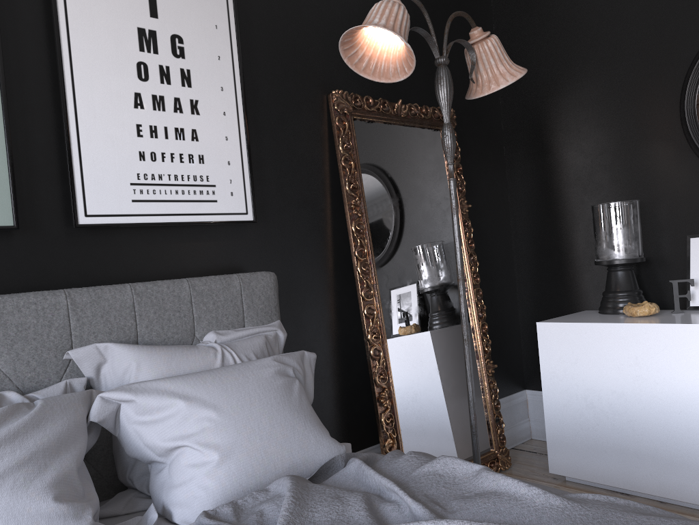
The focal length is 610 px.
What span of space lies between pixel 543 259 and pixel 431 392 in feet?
4.35

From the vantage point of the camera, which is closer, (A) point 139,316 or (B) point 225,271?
(A) point 139,316

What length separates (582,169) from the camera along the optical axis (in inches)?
148

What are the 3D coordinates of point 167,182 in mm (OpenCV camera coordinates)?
(-740, -373, 2462)

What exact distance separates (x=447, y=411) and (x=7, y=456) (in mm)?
2349

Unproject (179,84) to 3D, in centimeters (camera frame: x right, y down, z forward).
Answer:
(-71, -79, 252)

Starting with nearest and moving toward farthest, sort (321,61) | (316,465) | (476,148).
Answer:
(316,465) → (321,61) → (476,148)

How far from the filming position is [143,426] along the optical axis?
1.82 meters

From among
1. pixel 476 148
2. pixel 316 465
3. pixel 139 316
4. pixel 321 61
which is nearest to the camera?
pixel 316 465

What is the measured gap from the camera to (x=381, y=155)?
3289 millimetres

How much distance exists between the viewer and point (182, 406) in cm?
182

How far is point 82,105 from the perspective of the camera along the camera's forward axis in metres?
2.25

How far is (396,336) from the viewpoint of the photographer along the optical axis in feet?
10.4

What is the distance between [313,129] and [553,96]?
5.71ft

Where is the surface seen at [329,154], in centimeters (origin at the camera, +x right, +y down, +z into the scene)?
(-10, -62, 311)

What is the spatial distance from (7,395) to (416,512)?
129cm

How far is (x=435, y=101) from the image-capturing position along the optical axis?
146 inches

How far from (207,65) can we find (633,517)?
7.48ft

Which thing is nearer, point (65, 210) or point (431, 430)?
point (65, 210)

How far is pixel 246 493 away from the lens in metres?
1.75

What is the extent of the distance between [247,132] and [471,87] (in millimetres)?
1122

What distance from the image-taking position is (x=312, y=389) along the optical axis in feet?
7.63

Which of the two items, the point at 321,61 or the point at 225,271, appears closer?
the point at 225,271
